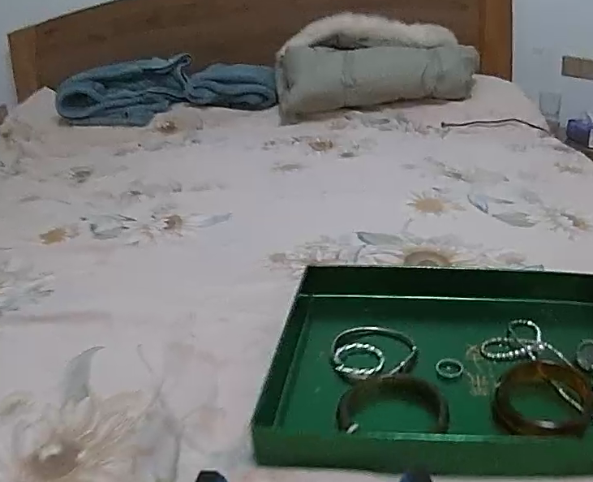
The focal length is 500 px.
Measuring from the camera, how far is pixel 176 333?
1.402ft

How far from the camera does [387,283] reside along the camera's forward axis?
462mm

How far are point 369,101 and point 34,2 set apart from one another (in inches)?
55.18

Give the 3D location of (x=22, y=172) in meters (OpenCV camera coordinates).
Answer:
(-0.764, -0.229, 1.252)

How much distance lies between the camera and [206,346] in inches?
15.97

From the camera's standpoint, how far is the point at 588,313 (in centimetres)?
41.0

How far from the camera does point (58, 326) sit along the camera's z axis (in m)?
0.462

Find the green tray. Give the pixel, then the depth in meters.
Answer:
(474, 450), 0.254 meters

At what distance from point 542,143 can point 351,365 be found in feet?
3.110

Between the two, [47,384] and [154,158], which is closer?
[47,384]

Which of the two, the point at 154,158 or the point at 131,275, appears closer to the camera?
the point at 131,275

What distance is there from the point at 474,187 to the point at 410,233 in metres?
0.225

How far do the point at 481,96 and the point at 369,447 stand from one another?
127.6cm

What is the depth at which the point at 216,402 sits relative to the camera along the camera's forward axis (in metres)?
0.340

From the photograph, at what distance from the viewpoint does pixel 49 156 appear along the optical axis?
130.4 cm

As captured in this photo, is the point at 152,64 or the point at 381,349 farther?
the point at 152,64

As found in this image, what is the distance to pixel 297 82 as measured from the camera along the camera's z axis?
1266mm

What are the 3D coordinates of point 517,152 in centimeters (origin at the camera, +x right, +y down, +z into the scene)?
(46.3, -20.5, 98.2)
